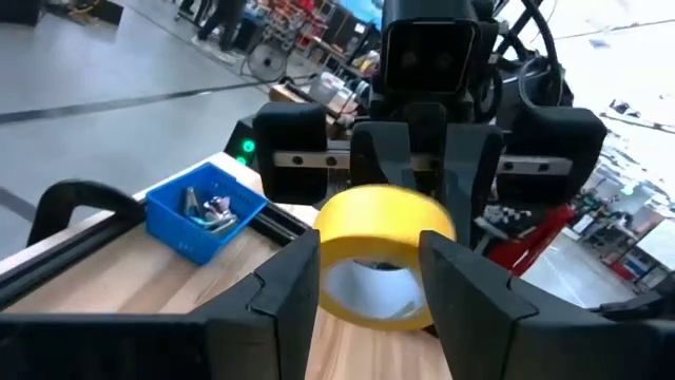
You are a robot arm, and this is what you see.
[request] Camera-relative depth: does the blue basket seen at (195,243) move closer or farther to get to the yellow tape roll?
(A) farther
(B) closer
[reply] (B) closer
[request] Pick the blue basket seen at (195,243) as your reference: is the yellow tape roll to the left or to the right in the frame?
(A) left
(B) right
[reply] (B) right
